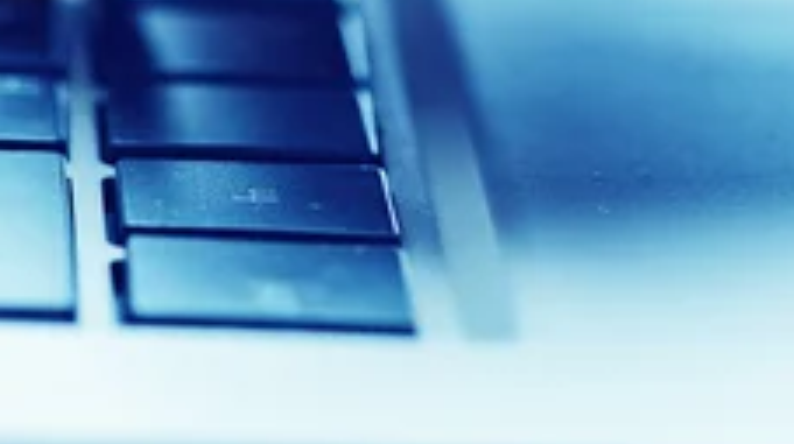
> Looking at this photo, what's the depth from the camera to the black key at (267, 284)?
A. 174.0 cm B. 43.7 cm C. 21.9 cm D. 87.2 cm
C. 21.9 cm
